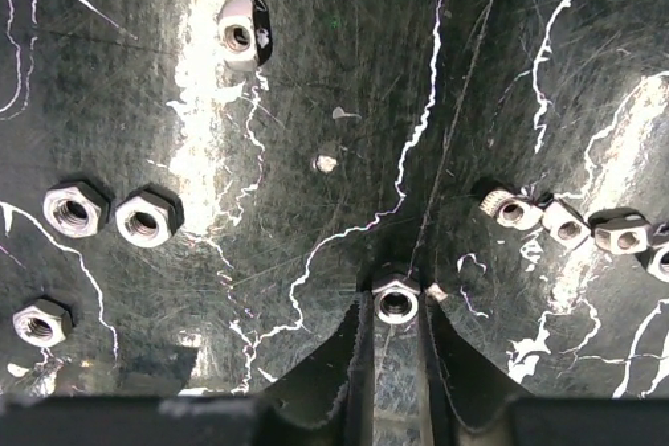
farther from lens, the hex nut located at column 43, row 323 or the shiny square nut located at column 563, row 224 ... the hex nut
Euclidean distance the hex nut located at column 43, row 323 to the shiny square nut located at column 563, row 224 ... 15 centimeters
